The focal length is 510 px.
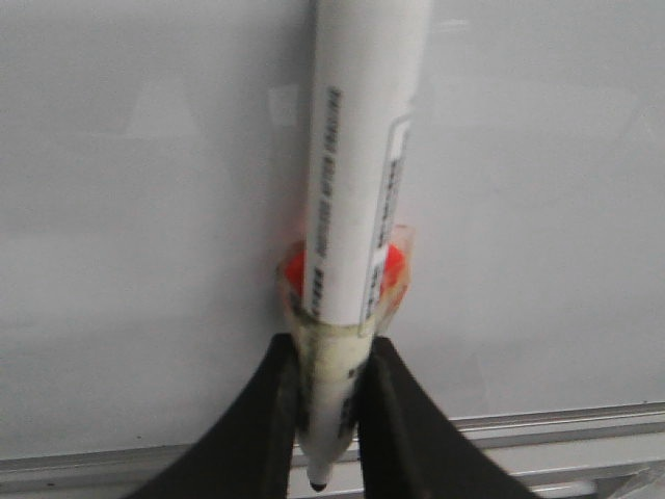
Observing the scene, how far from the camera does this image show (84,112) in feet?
0.276

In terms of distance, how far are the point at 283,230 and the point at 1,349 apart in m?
0.082

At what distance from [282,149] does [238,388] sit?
91 millimetres

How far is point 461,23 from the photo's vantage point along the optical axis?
0.079 metres

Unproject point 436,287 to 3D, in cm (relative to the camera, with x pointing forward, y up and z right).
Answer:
(12.8, -1.5, 2.6)

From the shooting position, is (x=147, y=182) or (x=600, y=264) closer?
(x=147, y=182)

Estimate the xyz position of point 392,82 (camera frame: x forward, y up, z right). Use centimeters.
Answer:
(7.8, 2.2, 0.9)

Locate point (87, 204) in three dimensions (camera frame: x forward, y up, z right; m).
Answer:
(0.098, 0.005, -0.047)

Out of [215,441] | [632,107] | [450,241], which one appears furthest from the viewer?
[450,241]

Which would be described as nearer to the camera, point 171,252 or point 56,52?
point 56,52

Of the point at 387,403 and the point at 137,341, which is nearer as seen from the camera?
the point at 387,403

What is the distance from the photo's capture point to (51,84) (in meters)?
0.080

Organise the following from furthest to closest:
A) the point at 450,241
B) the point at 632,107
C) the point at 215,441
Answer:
the point at 450,241
the point at 632,107
the point at 215,441

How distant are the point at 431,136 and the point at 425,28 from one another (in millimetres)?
21

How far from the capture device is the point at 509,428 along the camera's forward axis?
0.197 metres

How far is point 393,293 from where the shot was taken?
0.117 metres

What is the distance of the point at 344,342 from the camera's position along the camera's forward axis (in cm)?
9.9

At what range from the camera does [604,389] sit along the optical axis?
18.3cm

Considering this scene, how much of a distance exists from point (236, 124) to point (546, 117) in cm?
5.5

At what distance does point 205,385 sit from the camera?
0.153 metres

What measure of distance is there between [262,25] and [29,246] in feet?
0.222

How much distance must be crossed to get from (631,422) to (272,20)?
209 millimetres

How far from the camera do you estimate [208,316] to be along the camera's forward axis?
5.04 inches
